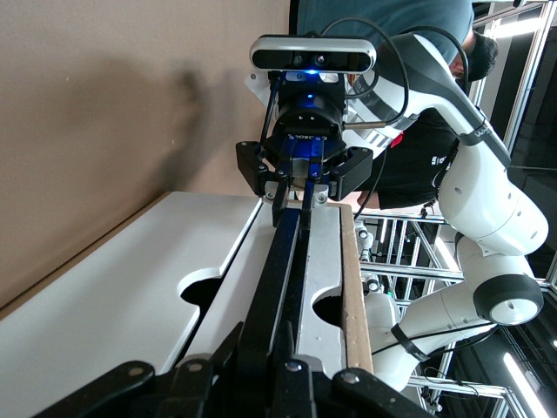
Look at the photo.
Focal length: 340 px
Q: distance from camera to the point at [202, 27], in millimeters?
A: 450 mm
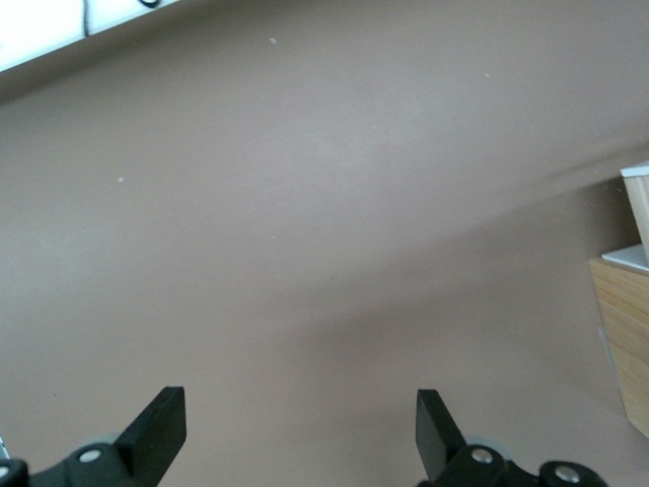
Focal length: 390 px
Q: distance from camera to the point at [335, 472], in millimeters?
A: 654 mm
